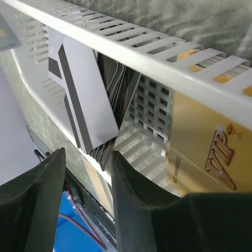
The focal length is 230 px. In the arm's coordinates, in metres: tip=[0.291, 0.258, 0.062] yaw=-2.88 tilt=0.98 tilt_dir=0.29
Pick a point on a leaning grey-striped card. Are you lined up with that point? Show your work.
Leaning grey-striped card: pixel (84, 94)
Going straight down, the gripper lands at: (97, 147)
Error right in the picture ~ -0.030 m
Error up in the picture ~ 0.018 m
Picture right, in the arm's axes = (cos(yaw), sin(yaw)) = (cos(-2.88), sin(-2.88)) = (-0.966, -0.259)
Picture up, in the arm's axes = (-sin(yaw), cos(yaw)) = (0.259, -0.966)
Move = error right * picture right + error up * picture up = -0.030 * (-0.966, -0.259) + 0.018 * (0.259, -0.966) = (0.034, -0.010) m
New position = tip + move = (0.291, 0.258) + (0.034, -0.010) = (0.325, 0.248) m
Distance to move = sqrt(0.034**2 + (-0.010)**2) = 0.035 m
Lined up (within 0.02 m)? 0.035 >= 0.02, so no
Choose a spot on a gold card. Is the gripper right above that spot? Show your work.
Gold card: pixel (226, 152)
Going straight down, the gripper lands at: (97, 147)
Error right in the picture ~ 0.057 m
Error up in the picture ~ 0.047 m (measured in the arm's xy plane; from this camera angle, the point appears below the landing spot)
Picture right, in the arm's axes = (cos(yaw), sin(yaw)) = (cos(-2.88), sin(-2.88)) = (-0.966, -0.259)
Picture up, in the arm's axes = (-sin(yaw), cos(yaw)) = (0.259, -0.966)
Move = error right * picture right + error up * picture up = 0.057 * (-0.966, -0.259) + 0.047 * (0.259, -0.966) = (-0.043, -0.060) m
New position = tip + move = (0.291, 0.258) + (-0.043, -0.060) = (0.248, 0.198) m
Distance to move = sqrt((-0.043)**2 + (-0.060)**2) = 0.074 m
Lined up (within 0.02 m)? 0.074 >= 0.02, so no
